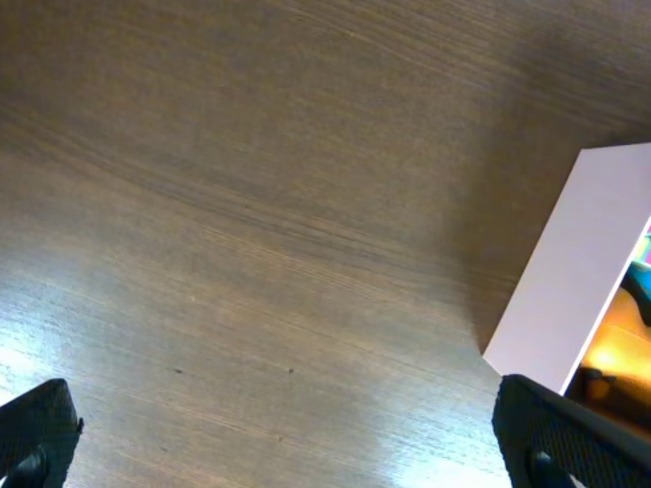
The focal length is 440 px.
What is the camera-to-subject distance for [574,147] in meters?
0.358

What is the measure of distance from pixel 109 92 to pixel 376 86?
217mm

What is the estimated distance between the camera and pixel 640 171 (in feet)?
0.951

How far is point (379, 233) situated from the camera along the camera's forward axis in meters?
0.365

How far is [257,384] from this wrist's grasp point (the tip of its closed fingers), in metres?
0.305

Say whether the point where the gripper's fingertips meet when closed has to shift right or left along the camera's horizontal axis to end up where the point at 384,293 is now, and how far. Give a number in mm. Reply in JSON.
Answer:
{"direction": "right", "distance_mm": 57}

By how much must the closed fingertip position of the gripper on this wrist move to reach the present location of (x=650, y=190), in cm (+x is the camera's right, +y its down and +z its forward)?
(20.2, -6.6, 18.2)

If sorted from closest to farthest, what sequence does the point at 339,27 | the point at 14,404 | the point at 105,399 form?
the point at 14,404
the point at 339,27
the point at 105,399

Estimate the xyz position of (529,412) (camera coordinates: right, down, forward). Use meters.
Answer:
(0.038, 0.032, 0.086)

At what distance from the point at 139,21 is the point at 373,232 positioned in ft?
0.835

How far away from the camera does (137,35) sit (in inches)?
13.50

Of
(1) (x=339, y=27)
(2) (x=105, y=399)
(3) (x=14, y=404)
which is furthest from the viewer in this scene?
(2) (x=105, y=399)

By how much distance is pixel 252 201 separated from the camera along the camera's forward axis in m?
0.361

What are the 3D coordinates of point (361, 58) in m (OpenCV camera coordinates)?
(0.028, -0.145, 0.347)

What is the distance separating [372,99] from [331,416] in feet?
0.885

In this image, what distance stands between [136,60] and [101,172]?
0.097m

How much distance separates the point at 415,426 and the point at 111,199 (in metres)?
0.326

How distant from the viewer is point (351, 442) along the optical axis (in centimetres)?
38.9

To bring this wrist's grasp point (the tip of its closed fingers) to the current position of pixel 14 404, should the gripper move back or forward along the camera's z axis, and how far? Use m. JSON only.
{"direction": "back", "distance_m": 0.021}

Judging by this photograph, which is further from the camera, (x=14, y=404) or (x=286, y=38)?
(x=286, y=38)

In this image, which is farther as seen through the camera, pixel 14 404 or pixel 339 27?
pixel 339 27

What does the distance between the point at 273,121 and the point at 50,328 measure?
0.880 ft

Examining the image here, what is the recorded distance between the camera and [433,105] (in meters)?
0.353

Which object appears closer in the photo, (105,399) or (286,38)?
(286,38)

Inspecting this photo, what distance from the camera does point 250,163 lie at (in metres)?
0.357

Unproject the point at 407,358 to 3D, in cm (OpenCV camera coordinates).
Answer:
(6.9, 9.7, 37.9)

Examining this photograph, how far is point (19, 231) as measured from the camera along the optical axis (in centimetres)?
36.2
